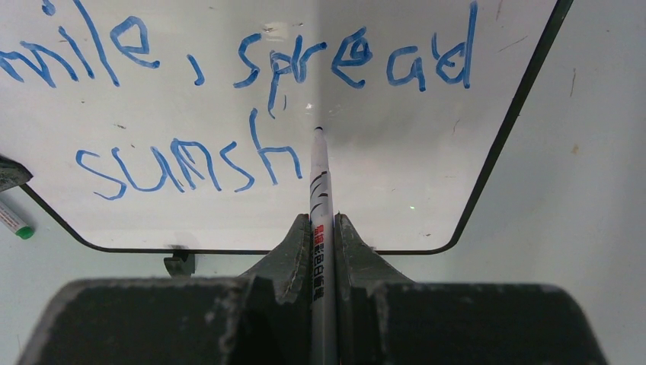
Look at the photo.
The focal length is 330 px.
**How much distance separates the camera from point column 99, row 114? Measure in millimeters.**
~170 mm.

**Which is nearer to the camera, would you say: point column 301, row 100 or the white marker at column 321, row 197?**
The white marker at column 321, row 197.

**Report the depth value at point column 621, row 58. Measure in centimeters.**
~28.2 cm.

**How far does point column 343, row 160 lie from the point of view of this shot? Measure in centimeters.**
~19.3 cm.

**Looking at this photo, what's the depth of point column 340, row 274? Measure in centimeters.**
~8.2 cm.

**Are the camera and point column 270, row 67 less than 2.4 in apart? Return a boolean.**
False

